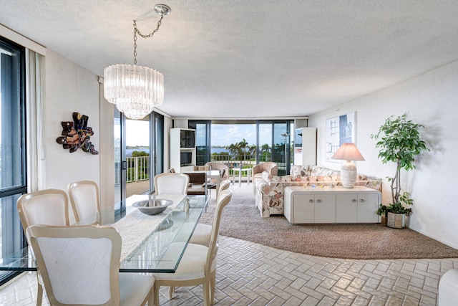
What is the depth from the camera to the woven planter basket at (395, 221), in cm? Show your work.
Edge pixels: (386, 220), (405, 220)
Real size parallel to the image plane ~ 29.1 cm
Apparent size = 405 - 386 = 19 px
Focal length ~ 230 px
Depth = focal length * real size / apparent size = 230 * 29.1 / 19 = 352.3 cm
